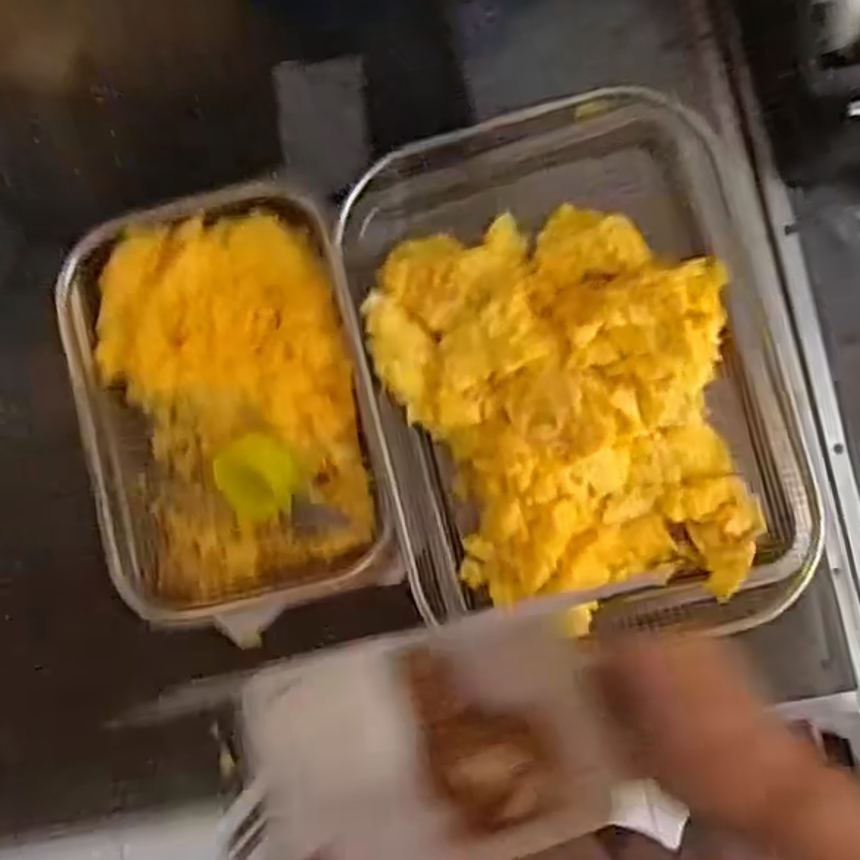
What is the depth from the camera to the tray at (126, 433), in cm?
64.4
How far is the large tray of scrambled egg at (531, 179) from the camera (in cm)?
61.0
